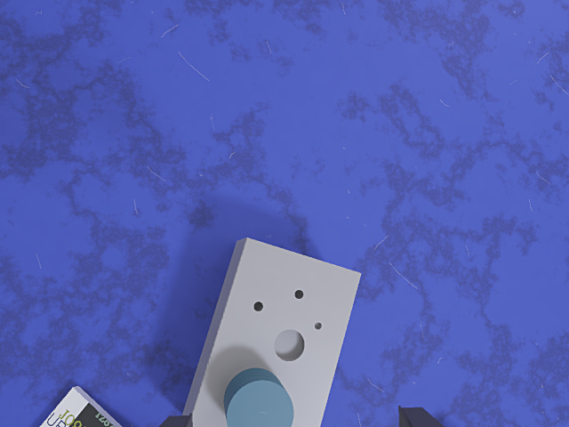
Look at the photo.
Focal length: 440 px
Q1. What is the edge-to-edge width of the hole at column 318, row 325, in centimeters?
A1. 0.5

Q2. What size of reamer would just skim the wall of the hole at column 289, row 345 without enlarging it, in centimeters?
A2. 1.9

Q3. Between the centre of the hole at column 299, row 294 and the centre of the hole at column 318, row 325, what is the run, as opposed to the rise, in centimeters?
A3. 2.3

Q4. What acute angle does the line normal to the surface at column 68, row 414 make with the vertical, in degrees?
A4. 16

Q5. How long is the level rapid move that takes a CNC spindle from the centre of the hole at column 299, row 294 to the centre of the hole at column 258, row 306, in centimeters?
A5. 2.7

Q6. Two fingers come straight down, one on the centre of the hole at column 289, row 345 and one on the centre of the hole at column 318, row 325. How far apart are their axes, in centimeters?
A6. 2.2

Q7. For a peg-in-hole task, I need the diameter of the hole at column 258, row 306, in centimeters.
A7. 0.6

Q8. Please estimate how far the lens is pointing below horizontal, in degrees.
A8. 78

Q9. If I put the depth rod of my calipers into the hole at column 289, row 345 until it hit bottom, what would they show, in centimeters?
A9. 0.7

